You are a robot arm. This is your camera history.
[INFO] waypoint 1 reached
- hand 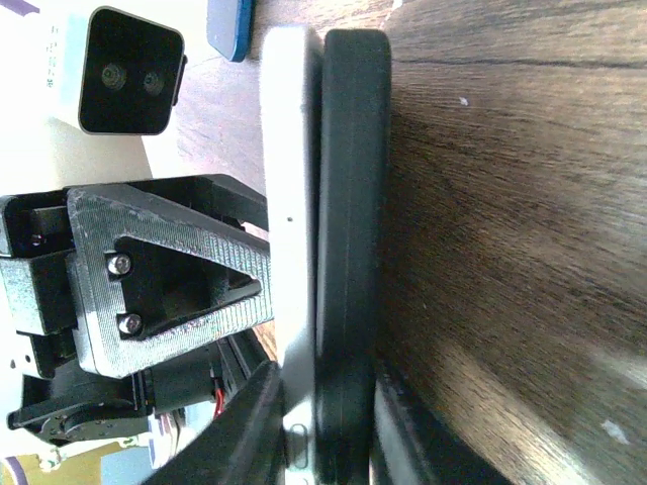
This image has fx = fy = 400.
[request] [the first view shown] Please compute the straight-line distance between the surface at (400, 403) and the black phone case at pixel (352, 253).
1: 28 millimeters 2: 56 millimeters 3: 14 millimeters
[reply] 1
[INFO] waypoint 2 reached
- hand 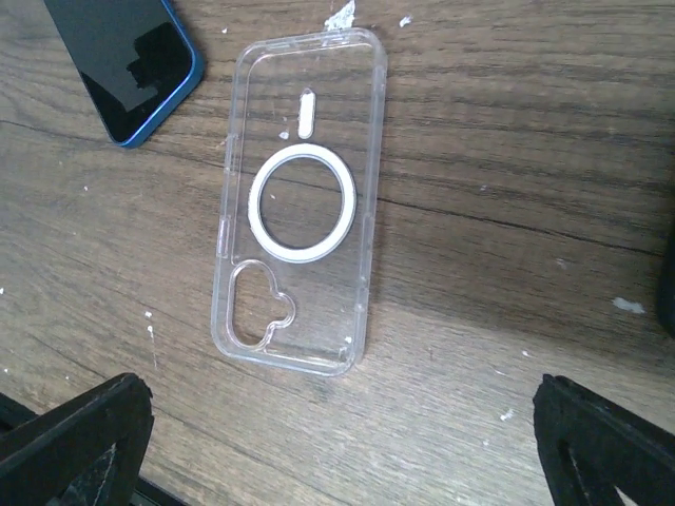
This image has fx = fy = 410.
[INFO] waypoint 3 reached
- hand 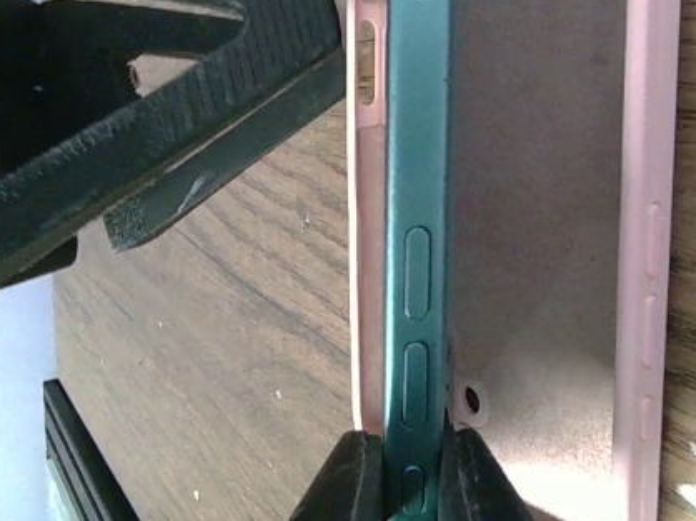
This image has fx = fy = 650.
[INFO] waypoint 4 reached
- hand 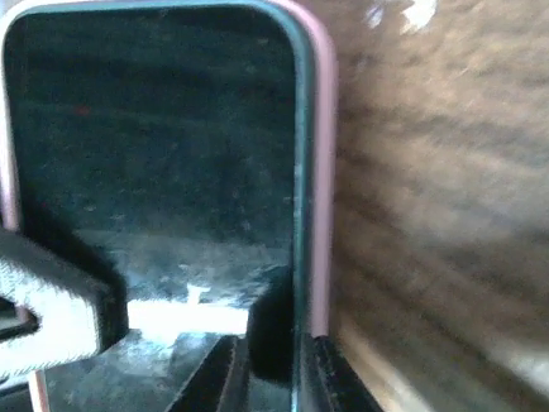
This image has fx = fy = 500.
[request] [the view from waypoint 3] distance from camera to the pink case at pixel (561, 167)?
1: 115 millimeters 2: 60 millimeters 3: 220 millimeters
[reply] 1
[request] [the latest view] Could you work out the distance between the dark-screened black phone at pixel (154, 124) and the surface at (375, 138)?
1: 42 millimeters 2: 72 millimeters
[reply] 1
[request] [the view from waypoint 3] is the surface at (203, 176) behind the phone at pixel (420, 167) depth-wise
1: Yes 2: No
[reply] 1
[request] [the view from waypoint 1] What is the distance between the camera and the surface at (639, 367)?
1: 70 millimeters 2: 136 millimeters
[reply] 1
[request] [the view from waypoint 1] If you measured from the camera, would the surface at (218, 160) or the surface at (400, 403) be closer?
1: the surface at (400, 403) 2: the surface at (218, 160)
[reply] 1
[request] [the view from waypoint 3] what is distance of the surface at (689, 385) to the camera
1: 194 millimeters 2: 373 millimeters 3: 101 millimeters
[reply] 3
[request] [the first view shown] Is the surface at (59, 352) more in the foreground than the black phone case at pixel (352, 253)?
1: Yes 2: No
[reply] 2
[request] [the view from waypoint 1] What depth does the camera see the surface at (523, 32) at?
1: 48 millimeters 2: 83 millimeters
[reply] 2
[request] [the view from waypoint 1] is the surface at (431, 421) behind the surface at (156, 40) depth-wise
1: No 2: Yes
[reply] 1
